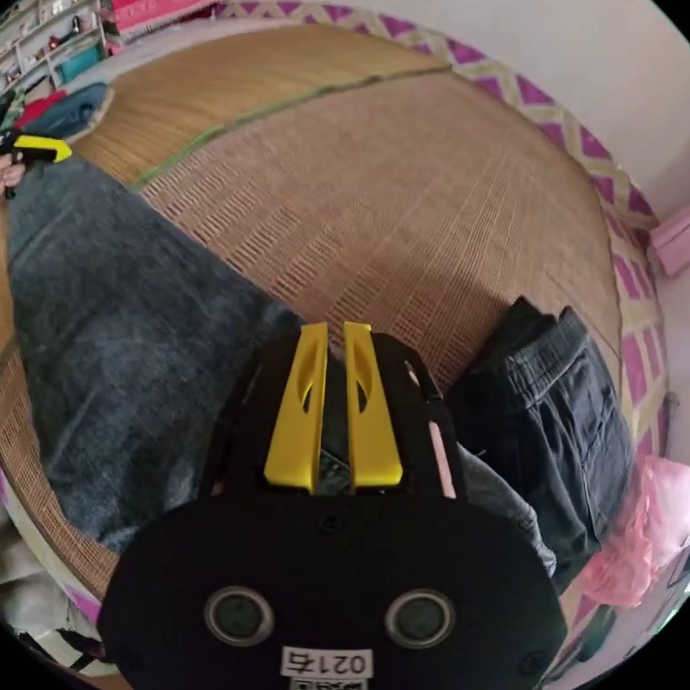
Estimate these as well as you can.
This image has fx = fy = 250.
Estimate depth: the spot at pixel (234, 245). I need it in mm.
285mm

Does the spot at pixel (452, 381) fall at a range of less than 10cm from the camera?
No

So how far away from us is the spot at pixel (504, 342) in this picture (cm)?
28.3cm

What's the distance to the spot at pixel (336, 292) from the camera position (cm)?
29.3cm

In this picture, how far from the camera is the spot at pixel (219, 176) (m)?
0.307m

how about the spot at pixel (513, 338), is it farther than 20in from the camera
No

